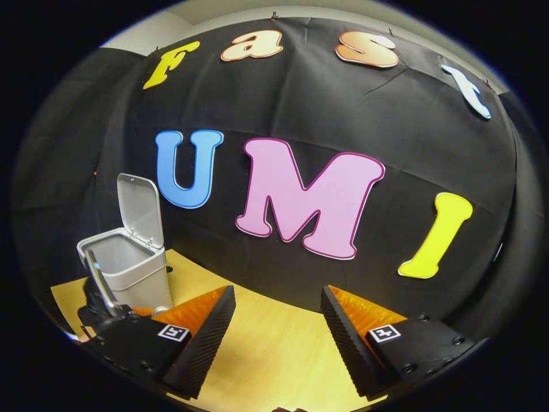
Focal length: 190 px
<question>What's the distance to the spot at (382, 199) from the camera position? Measure in millimeters. Answer in JSON.</question>
<answer>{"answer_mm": 382}</answer>
<question>What depth does the camera see the spot at (400, 265) at? Measure in millimeters. Answer in JSON.</question>
<answer>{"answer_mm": 400}</answer>
<question>what is distance of the spot at (283, 342) to the camera
Measure in millimeters. Answer in JSON.</question>
<answer>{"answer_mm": 407}</answer>
<question>How far does the camera sit from the spot at (349, 96)? Measure in millimeters. Answer in JSON.</question>
<answer>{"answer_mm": 352}</answer>
<question>How much distance separates the camera from the spot at (363, 265)? Measure in millimeters. Answer in JSON.</question>
<answer>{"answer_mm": 443}</answer>
<question>Which is at less depth: the spot at (402, 147) or the spot at (302, 298)? Answer in JSON.</question>
<answer>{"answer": "spot at (402, 147)"}</answer>
<question>Judging from the image, how far is the spot at (363, 265) from the spot at (283, 342)? Measure in millimeters. Answer in JSON.</question>
<answer>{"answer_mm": 367}</answer>
<question>Q: distance between the spot at (400, 265) and the spot at (402, 147)? Measure in millimeters. Answer in JSON.</question>
<answer>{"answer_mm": 360}</answer>
